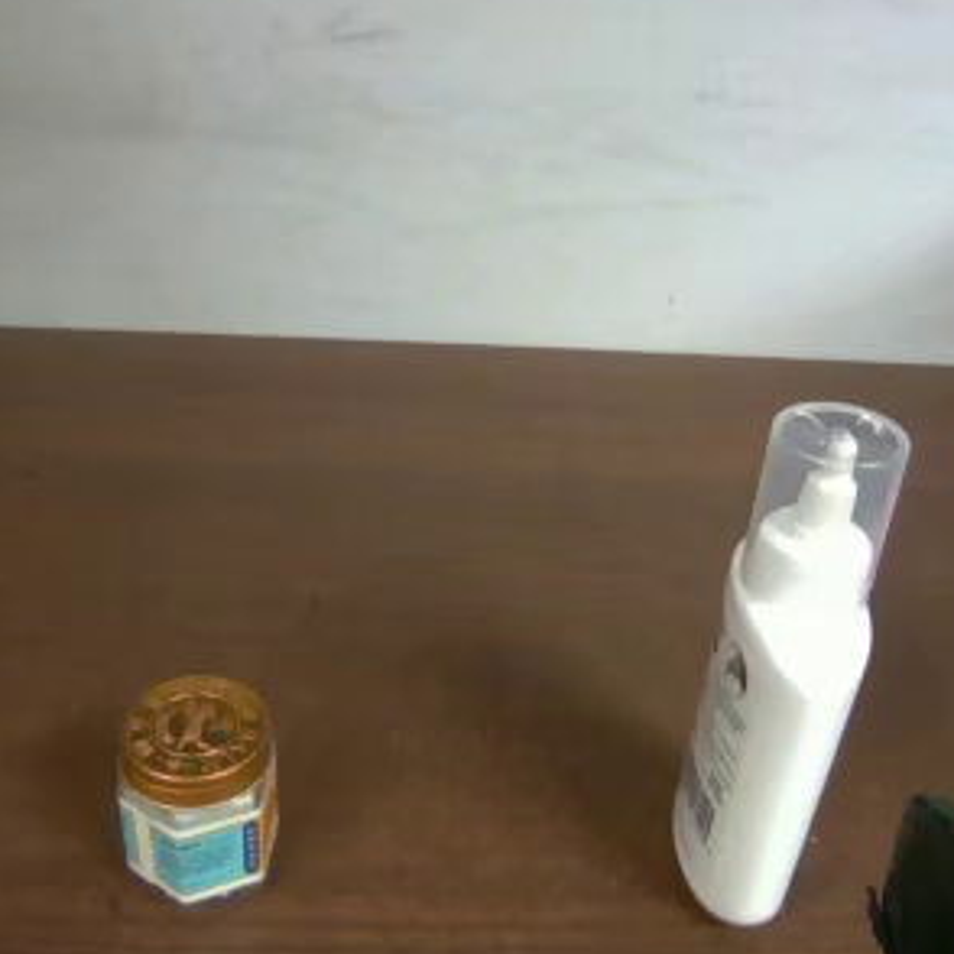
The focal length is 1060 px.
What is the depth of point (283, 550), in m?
0.442
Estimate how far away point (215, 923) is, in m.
0.285
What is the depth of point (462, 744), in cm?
34.6
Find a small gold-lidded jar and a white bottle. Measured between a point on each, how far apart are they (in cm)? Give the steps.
Small gold-lidded jar: at (199, 803), depth ≈ 26.6 cm
White bottle: at (796, 631), depth ≈ 23.9 cm
Offset across the image ≈ 14.8 cm
Depth offset = 26.6 − 23.9 = 2.7 cm
Straight-line distance = √(offset across the image² + depth offset²) = √(14.8² + 2.7²) = 15.0 cm
